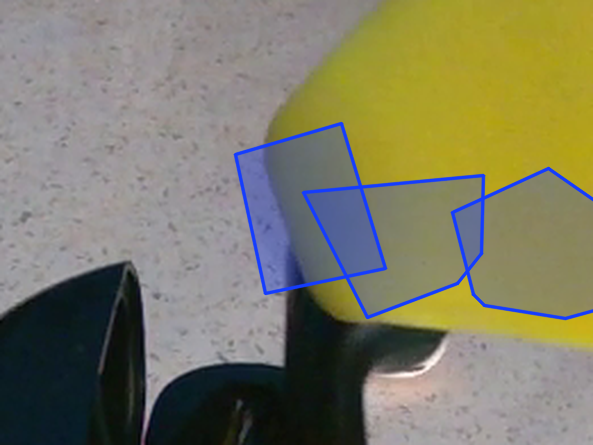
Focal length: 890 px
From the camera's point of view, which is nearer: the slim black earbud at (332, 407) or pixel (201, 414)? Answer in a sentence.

The slim black earbud at (332, 407) is closest.

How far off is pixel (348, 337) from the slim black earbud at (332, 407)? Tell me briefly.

0.7 cm

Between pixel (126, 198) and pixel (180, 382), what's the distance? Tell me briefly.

~27.9 cm

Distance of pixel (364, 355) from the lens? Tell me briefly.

Depth: 6.6 cm.

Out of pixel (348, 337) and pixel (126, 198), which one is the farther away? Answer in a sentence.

It's pixel (126, 198).

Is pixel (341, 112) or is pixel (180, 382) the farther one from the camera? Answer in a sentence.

I think pixel (180, 382).

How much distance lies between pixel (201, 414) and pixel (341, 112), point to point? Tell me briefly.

Approximately 4.6 cm.

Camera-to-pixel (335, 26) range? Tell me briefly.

Approximately 58.4 cm.

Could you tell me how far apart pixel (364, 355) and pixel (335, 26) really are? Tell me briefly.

Looks like 53.5 cm.

